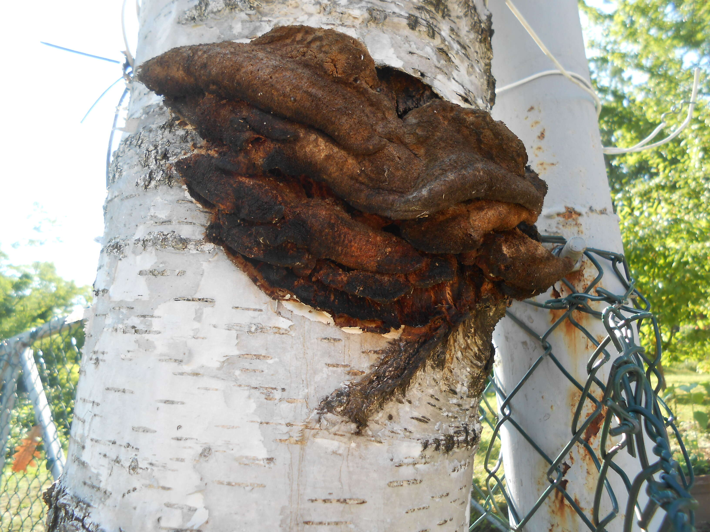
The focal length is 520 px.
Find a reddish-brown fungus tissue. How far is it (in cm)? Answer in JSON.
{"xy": [358, 192], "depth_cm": 36.5}
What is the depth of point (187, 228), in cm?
38.4
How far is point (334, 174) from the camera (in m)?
0.367
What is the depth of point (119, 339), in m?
0.379
